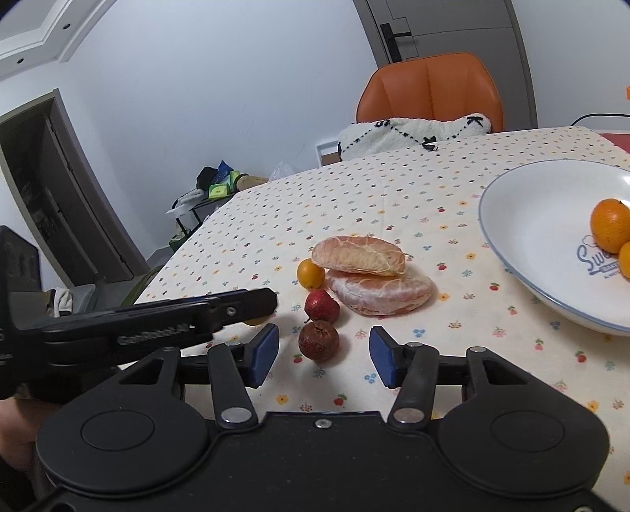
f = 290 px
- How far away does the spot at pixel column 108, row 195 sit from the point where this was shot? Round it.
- roughly 7 feet
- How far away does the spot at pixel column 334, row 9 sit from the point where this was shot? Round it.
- roughly 4 feet
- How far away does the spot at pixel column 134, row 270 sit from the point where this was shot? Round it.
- roughly 8 feet
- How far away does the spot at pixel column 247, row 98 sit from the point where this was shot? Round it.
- roughly 5 feet
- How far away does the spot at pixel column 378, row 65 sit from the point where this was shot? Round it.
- roughly 4 feet
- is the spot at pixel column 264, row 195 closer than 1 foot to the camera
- no
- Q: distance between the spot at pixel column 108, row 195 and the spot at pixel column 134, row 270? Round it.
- roughly 3 feet
